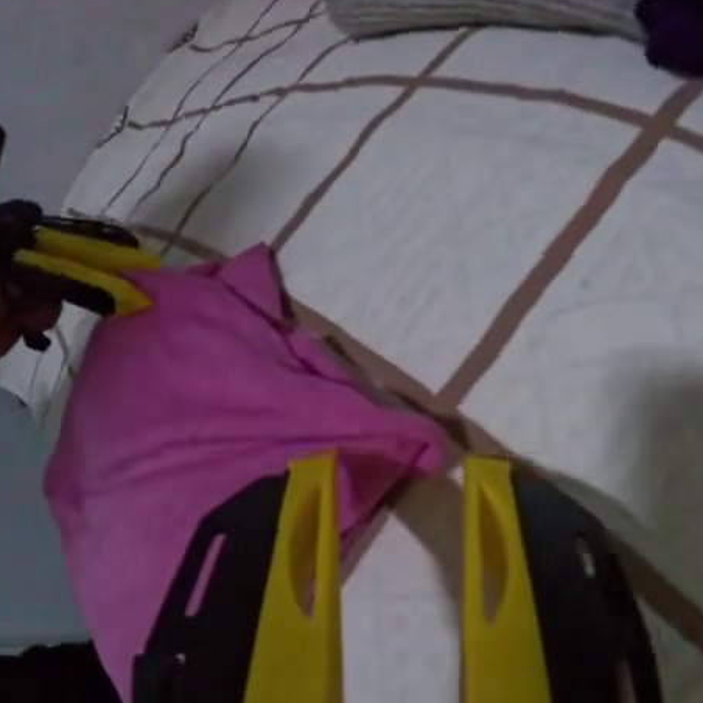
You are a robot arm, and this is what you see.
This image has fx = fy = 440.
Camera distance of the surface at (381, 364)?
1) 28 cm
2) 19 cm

1) 28 cm

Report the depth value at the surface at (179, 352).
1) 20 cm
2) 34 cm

2) 34 cm

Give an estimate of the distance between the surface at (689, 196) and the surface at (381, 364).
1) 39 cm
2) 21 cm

2) 21 cm

